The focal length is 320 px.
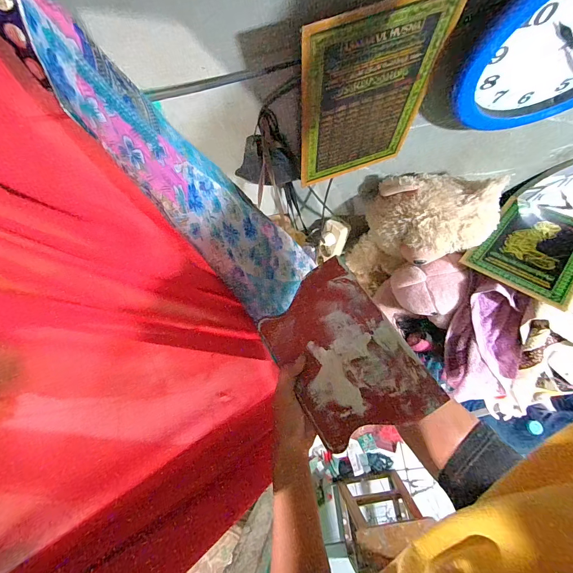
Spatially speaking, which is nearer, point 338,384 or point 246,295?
point 338,384

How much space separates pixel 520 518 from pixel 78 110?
0.487 meters

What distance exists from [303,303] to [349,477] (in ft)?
6.014

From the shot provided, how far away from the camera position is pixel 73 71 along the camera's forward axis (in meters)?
0.265

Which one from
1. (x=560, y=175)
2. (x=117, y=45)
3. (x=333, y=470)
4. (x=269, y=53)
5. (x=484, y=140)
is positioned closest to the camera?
(x=117, y=45)

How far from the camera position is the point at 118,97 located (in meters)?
0.291

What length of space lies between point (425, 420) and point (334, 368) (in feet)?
0.629

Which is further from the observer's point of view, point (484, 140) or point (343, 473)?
point (343, 473)

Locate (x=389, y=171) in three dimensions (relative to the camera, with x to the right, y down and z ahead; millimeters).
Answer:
(220, -244, 673)

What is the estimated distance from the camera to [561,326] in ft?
2.136

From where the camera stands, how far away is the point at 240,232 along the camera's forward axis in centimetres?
43.4

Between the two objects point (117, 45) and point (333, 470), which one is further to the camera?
point (333, 470)

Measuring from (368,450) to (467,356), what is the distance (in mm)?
1381

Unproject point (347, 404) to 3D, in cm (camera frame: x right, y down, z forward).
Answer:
(7.0, 13.5, 36.3)

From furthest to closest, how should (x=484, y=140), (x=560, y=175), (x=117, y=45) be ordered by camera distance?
(x=560, y=175) → (x=484, y=140) → (x=117, y=45)

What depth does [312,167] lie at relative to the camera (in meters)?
0.561

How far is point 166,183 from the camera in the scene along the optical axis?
340 millimetres

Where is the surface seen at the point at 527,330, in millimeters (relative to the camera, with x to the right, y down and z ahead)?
(512, 94, 672)

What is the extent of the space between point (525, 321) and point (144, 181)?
2.463 ft

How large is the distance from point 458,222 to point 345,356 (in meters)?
0.428

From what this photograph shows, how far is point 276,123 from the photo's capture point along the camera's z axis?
0.503 metres

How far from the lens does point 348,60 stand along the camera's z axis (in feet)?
1.260

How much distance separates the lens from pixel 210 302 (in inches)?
16.83
